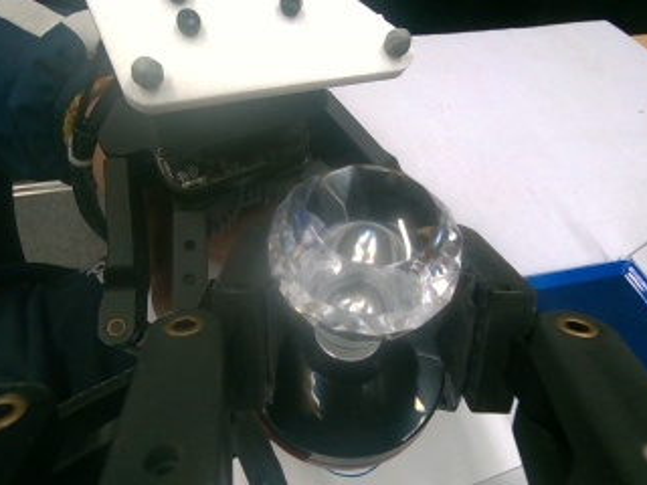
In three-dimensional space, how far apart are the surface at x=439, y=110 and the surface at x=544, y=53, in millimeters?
164
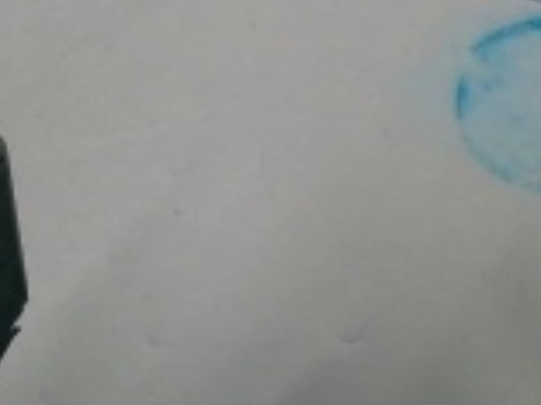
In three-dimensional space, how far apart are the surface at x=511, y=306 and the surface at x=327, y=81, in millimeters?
67
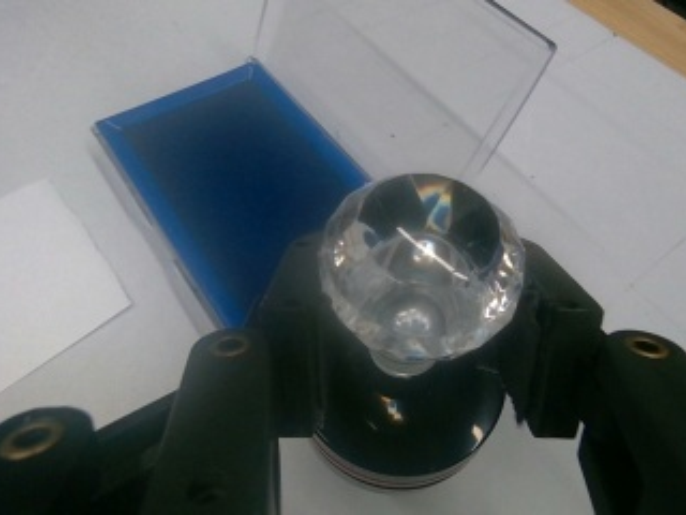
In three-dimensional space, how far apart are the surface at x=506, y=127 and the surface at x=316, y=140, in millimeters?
102
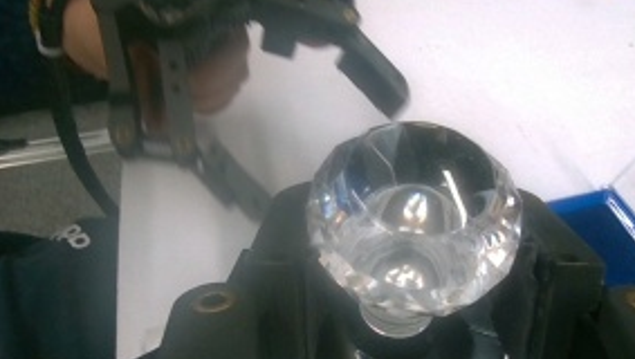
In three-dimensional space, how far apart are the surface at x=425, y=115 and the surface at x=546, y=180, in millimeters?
94
